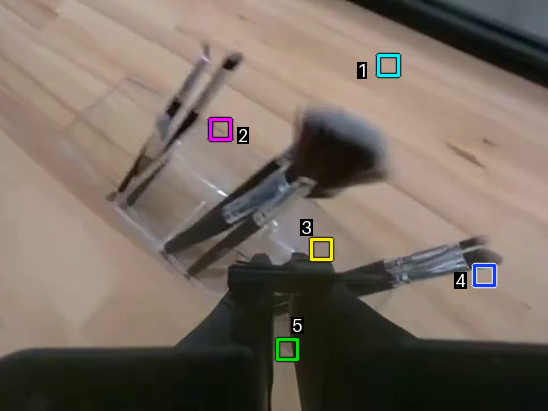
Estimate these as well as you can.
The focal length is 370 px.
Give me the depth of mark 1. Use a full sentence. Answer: From where the picture was taken, mark 1 is about 0.305m away.
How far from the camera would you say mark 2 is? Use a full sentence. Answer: Judging by eye, mark 2 is 0.286m from the camera.
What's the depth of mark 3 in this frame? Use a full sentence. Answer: The z-distance from the camera to mark 3 is 0.250m.
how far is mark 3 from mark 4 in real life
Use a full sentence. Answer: The vector from mark 4 to mark 3 has a length of 0.102m.
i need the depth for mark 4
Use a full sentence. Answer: Relative to the camera, mark 4 sits at a depth of 0.242m.
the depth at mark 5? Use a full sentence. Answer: Looking through the camera, mark 5 is about 0.221m away.
